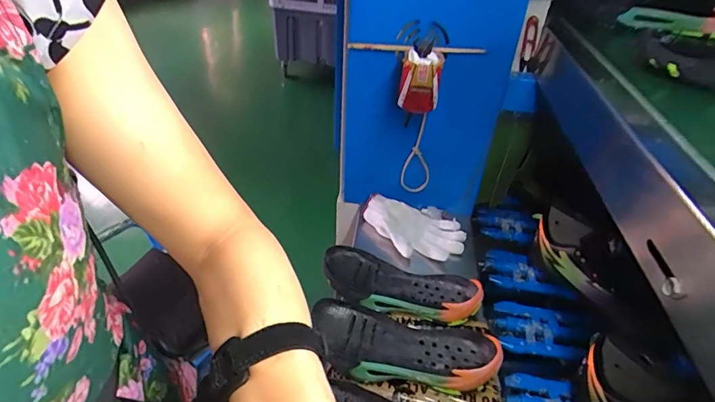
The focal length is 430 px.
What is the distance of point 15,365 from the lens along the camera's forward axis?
0.572ft

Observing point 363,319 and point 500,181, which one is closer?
point 363,319

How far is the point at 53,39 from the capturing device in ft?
0.648

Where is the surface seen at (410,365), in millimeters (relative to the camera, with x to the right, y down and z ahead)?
(74, 229, 601)

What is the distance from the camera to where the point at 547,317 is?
73.8cm

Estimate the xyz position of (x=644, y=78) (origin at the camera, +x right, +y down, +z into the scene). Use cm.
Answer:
(36.5, -15.6, 55.0)

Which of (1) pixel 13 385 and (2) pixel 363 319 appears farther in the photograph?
(2) pixel 363 319

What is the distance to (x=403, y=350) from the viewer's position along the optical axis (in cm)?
62.6

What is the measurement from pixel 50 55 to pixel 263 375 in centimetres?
19.8

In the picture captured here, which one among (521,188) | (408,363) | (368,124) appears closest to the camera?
(408,363)

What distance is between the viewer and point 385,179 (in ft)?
2.954

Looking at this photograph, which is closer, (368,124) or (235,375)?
(235,375)

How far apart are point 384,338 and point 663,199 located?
0.397 meters

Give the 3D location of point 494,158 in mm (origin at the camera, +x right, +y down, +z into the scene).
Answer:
(307, -96, 966)

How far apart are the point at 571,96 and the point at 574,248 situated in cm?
28.5

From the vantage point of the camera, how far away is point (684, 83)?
534 mm

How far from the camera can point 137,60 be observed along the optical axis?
25.7 centimetres

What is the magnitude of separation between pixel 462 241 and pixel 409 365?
298mm

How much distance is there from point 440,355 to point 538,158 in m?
0.446

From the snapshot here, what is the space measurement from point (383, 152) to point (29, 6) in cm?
71.5

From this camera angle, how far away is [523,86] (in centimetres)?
74.9

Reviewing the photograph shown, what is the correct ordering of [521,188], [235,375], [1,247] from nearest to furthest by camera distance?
[1,247] < [235,375] < [521,188]

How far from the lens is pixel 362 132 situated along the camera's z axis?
0.863m
